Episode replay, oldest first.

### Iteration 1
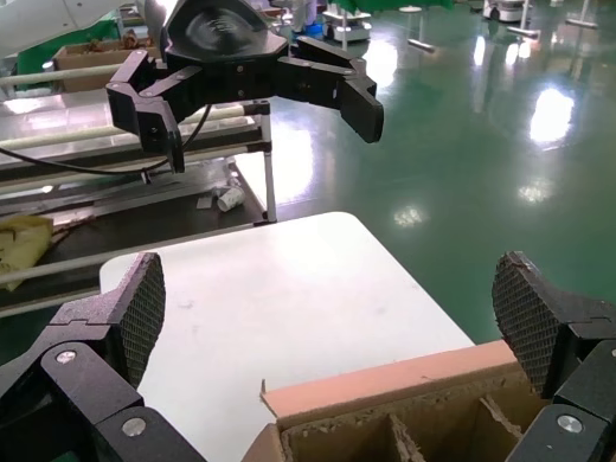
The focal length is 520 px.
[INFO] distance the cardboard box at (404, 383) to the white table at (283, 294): 55.4 cm.
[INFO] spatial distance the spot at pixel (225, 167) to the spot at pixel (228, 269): 114.7 cm.
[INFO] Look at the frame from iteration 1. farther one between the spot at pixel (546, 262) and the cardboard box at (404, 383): The spot at pixel (546, 262).

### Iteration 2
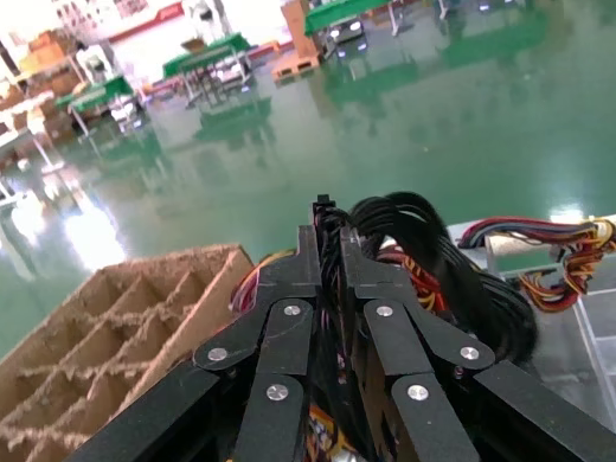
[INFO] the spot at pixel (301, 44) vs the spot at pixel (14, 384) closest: The spot at pixel (14, 384).
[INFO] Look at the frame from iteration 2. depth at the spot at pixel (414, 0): 818.8 cm.
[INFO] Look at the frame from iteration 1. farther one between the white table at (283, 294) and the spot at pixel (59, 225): The spot at pixel (59, 225).
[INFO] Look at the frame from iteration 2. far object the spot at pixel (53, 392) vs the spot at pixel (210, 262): The spot at pixel (210, 262).
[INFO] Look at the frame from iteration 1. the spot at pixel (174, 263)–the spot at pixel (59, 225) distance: 91.9 cm.
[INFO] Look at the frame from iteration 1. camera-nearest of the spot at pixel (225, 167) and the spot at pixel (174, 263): The spot at pixel (174, 263).
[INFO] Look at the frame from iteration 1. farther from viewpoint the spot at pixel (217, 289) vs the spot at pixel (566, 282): The spot at pixel (566, 282).
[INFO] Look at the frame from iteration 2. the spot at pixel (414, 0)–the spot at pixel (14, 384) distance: 871.3 cm.
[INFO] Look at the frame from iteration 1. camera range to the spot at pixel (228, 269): 104.1 cm.
